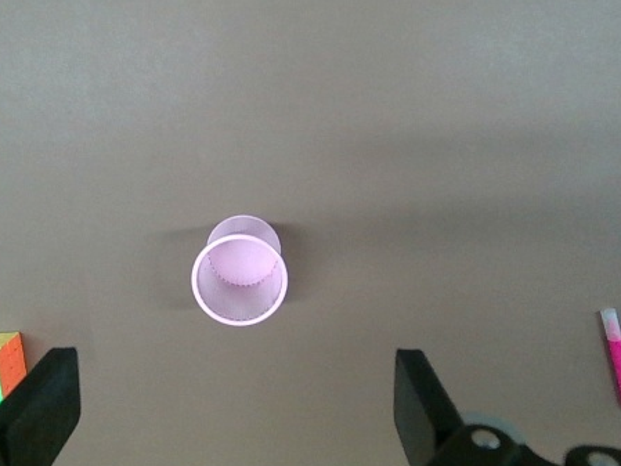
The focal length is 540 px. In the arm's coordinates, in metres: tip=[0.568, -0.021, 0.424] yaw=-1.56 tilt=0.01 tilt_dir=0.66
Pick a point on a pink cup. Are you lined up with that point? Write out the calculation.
Pink cup: at (241, 278)
Spot straight below the gripper: (265, 206)
Offset right in the image ~ -0.028 m
Offset up in the image ~ -0.080 m
Image right, in the arm's axes = (cos(yaw), sin(yaw)) = (cos(-1.56), sin(-1.56)) = (0.011, -1.000)
Image up, in the arm's axes = (-sin(yaw), cos(yaw)) = (1.000, 0.011)
Move = offset right * image right + offset up * image up = -0.028 * (0.011, -1.000) + (-0.080) * (1.000, 0.011) = (-0.080, 0.027) m
Goal = tip + move = (0.568, -0.021) + (-0.080, 0.027) = (0.488, 0.006) m
Distance to move = sqrt((-0.080)**2 + 0.027**2) = 0.084 m
Lined up (within 0.02 m)? 0.084 >= 0.02, so no
